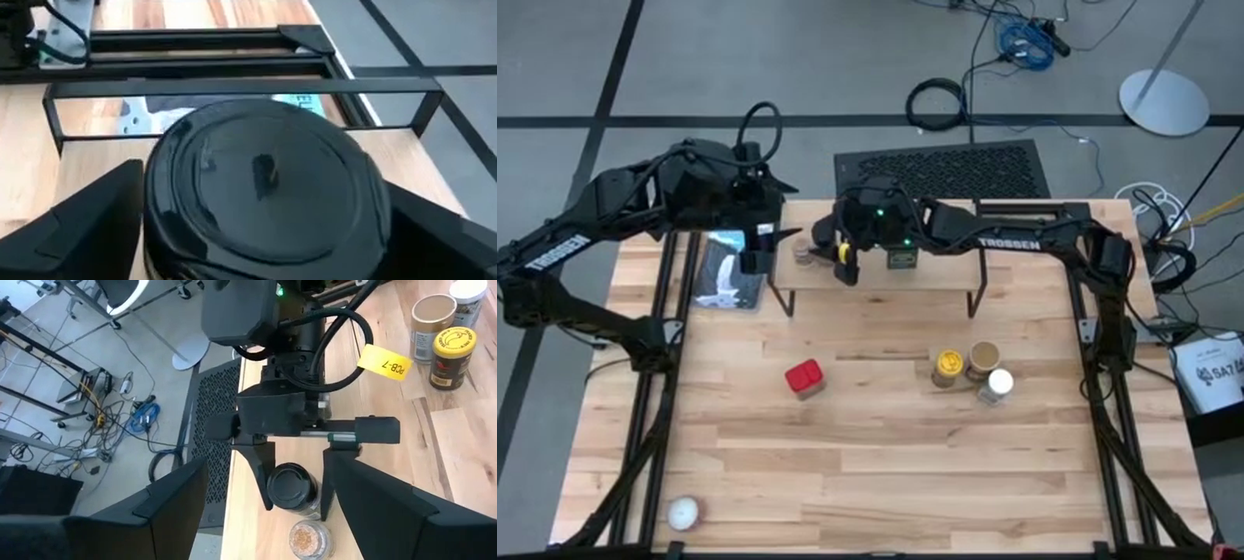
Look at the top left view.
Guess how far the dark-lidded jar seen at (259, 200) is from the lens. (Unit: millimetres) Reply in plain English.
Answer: The dark-lidded jar seen at (259, 200) lies at roughly 73 millimeters from the camera.
